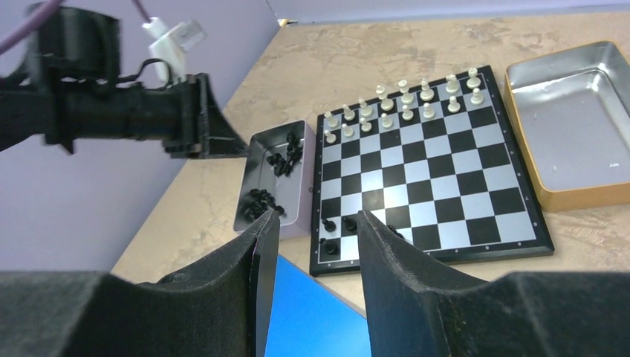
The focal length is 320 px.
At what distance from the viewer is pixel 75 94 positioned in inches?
11.68

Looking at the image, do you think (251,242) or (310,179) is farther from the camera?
(310,179)

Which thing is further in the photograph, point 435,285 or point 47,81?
point 47,81

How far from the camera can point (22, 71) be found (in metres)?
0.272

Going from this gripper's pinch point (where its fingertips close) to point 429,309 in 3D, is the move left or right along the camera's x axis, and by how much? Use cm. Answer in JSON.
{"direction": "right", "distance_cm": 1.9}

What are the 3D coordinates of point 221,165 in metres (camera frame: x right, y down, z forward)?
(-0.200, -0.037, 0.651)

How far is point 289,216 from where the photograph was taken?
51.0cm

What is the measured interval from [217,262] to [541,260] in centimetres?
36.8

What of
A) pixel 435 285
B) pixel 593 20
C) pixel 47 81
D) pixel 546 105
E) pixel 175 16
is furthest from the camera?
pixel 175 16

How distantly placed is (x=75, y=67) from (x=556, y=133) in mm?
522

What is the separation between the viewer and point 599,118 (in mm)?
378

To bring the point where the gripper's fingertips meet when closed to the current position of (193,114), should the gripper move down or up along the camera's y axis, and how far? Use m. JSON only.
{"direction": "up", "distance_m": 0.095}

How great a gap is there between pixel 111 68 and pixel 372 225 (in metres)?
0.315

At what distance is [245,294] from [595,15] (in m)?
0.609

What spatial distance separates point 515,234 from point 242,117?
55.9cm

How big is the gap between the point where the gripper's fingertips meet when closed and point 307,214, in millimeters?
320

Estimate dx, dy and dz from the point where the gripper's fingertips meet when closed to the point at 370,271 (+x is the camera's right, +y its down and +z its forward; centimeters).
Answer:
(1.8, 1.5, -4.0)

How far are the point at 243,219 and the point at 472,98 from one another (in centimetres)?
38.2

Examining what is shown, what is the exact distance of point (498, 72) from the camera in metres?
0.472

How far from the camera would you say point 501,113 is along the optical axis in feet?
1.382

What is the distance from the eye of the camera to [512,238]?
0.345m

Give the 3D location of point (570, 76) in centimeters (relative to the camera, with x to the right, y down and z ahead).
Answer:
(32.4, -13.9, 41.4)

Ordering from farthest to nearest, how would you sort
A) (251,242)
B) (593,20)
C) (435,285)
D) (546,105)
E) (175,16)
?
1. (175,16)
2. (593,20)
3. (546,105)
4. (251,242)
5. (435,285)

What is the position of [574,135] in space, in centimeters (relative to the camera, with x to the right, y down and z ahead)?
(30.3, -5.7, 38.1)

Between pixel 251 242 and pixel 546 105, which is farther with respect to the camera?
pixel 546 105

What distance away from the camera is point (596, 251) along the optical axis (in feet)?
1.053

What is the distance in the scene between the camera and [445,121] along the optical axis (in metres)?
0.452
